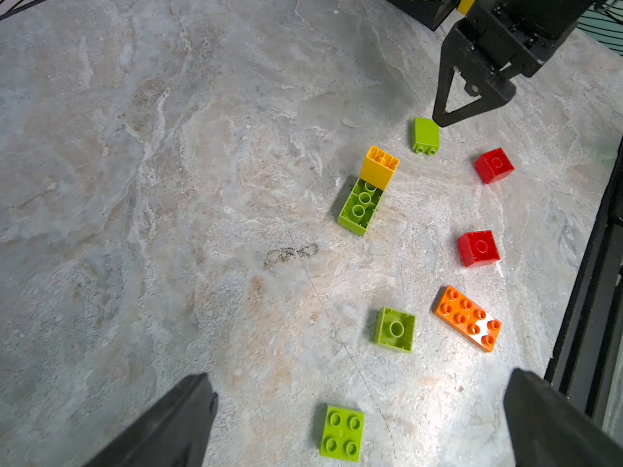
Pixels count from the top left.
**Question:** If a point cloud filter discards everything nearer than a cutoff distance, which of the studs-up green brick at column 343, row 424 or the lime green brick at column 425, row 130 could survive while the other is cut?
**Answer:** the lime green brick

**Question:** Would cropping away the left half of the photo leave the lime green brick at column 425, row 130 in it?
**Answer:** yes

